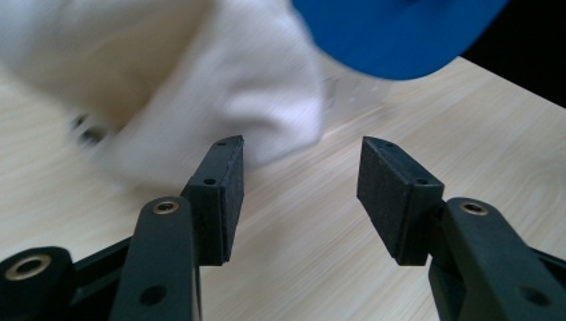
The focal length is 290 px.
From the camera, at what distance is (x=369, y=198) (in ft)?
0.343

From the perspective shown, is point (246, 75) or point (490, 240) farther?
point (246, 75)

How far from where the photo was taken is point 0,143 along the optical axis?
0.827ft

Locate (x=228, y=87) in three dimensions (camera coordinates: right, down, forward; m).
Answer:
(-0.025, -0.033, 0.133)

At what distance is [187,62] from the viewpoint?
0.130 m

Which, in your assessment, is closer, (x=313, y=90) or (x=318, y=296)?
(x=313, y=90)

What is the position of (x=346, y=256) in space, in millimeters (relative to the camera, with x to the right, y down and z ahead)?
(49, 73, 223)

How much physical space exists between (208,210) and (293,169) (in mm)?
197

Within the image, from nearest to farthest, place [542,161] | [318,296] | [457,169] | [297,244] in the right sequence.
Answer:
[318,296]
[297,244]
[457,169]
[542,161]

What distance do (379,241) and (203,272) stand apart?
13.8cm

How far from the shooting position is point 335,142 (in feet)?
1.001

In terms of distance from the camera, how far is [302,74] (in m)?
0.136

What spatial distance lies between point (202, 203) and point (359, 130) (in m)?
0.270

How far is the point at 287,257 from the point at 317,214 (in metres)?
0.046

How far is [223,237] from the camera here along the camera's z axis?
8.2 centimetres

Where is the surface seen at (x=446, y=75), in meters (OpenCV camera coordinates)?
(0.246, -0.128, 0.434)

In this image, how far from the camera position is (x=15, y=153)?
0.248 meters

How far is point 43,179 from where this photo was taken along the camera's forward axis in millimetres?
234

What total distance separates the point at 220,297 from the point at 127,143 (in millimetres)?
115

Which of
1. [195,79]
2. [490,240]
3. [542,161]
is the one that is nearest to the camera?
[490,240]

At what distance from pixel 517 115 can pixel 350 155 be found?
0.265 meters

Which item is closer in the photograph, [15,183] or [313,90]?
[313,90]

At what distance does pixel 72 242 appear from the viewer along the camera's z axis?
8.01 inches
